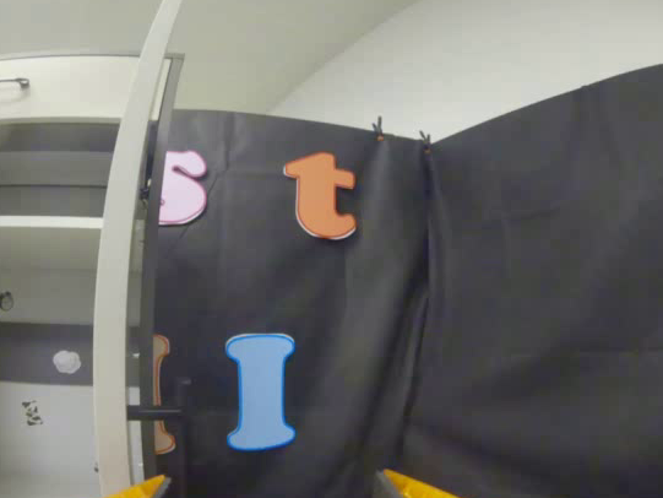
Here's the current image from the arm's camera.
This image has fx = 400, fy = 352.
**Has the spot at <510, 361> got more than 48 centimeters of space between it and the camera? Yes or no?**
Yes

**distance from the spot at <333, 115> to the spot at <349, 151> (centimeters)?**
~66.3 centimeters

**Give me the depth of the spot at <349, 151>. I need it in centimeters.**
~105.9 centimeters

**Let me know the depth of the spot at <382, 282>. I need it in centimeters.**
~91.1 centimeters

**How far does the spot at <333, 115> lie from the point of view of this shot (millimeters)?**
~1621 millimeters

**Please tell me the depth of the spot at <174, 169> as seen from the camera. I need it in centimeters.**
~87.5 centimeters

